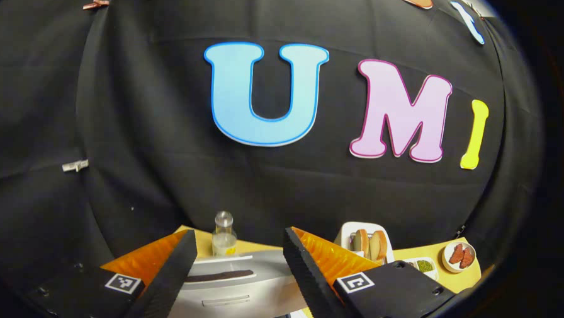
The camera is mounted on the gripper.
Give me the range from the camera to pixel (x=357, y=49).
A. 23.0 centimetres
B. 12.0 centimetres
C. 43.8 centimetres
C
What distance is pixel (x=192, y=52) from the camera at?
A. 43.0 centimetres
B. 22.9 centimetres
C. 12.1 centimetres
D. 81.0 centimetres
A
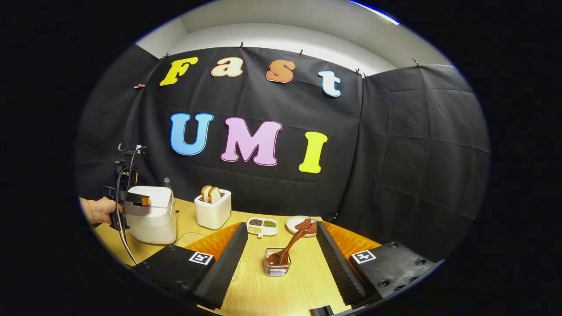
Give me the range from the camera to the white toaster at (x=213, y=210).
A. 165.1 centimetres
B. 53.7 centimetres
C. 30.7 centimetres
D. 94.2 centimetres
B
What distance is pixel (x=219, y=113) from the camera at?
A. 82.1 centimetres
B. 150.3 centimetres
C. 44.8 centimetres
A
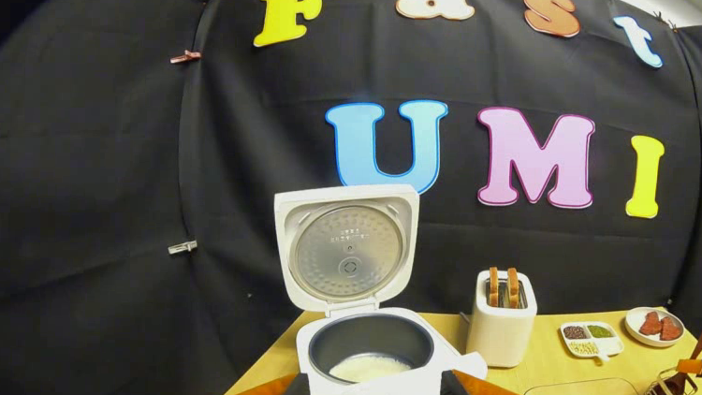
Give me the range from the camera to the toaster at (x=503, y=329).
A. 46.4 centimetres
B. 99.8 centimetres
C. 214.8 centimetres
A
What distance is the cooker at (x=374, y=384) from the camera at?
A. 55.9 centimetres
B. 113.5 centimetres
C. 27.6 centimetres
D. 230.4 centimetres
C
